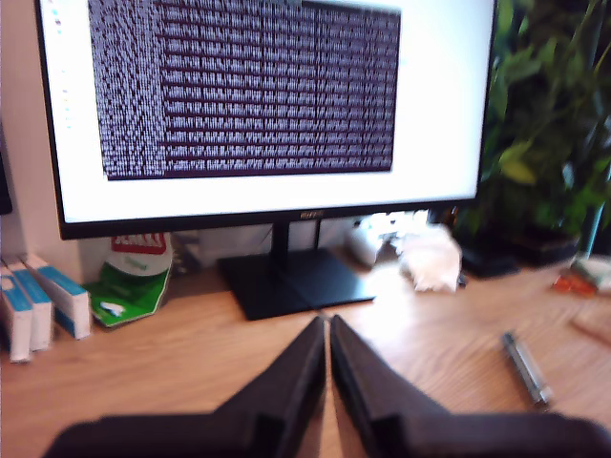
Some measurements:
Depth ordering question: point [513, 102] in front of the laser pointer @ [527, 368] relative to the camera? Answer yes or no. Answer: No.
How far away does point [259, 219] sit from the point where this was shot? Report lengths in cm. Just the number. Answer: 52.5
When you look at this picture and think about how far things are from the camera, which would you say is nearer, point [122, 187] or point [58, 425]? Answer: point [58, 425]
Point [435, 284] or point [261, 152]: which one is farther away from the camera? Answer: point [435, 284]
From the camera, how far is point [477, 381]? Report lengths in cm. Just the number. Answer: 43.8
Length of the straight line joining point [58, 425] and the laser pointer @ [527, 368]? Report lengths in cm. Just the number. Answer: 42.9
